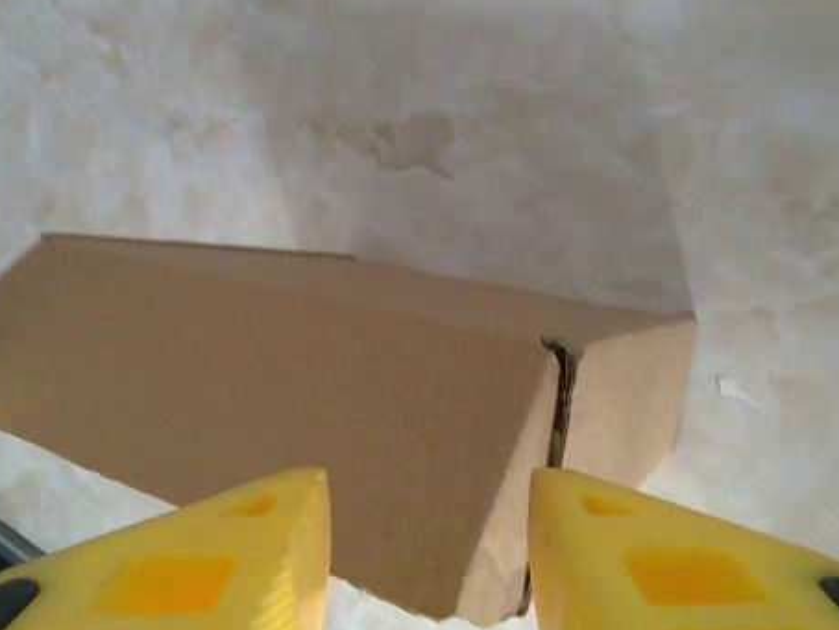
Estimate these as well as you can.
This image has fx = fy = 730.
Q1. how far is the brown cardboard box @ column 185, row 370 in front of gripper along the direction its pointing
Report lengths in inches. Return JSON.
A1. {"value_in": 2.3}

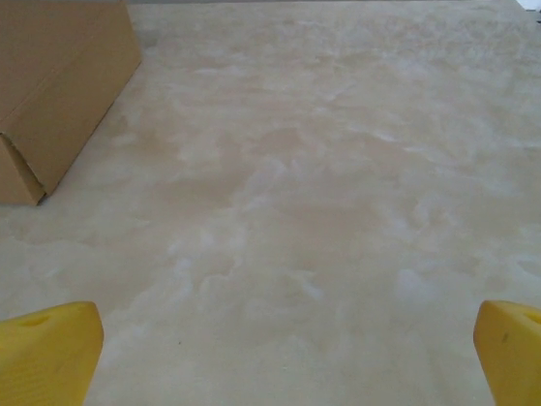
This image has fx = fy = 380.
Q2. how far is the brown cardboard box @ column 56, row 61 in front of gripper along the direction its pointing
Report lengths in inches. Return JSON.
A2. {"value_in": 6.6}

